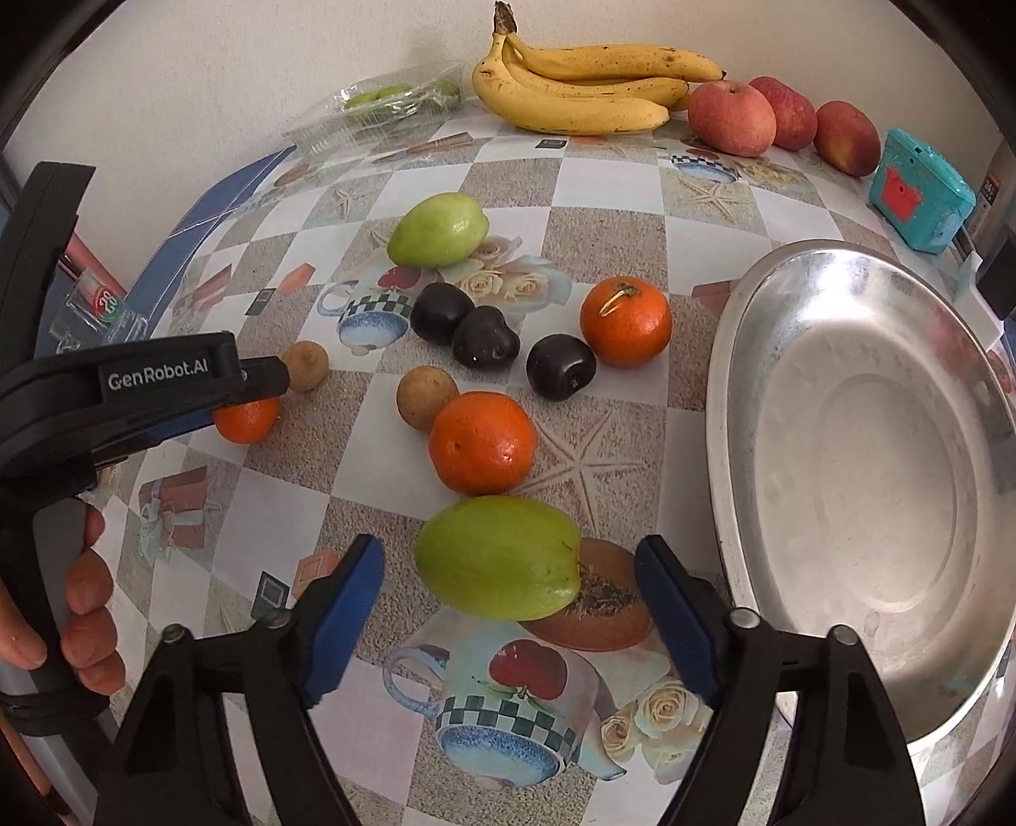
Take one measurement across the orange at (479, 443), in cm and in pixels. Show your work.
Actual span ≈ 3.6 cm
Opposite edges: (428, 443), (536, 443)
Apparent span = 536 - 428 = 108 px
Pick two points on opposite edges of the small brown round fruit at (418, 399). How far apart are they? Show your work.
Actual span ≈ 2.4 cm
Opposite edges: (403, 419), (442, 370)
Apparent span = sqrt((442 - 403)^2 + (419 - 370)^2) = 63 px
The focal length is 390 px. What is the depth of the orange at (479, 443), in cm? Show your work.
Distance = focal length * actual span / apparent span = 390 * 3.6 / 108 = 13.0 cm
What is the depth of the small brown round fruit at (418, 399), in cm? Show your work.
Distance = focal length * actual span / apparent span = 390 * 2.4 / 63 = 14.9 cm
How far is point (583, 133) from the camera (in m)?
0.234
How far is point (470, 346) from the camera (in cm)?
15.4
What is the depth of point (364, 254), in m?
0.221
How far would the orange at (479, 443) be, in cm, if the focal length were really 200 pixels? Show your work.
Distance = focal length * actual span / apparent span = 200 * 3.6 / 108 = 6.7 cm
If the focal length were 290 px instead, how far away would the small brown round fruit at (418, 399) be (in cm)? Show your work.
Distance = focal length * actual span / apparent span = 290 * 2.4 / 63 = 11.0 cm
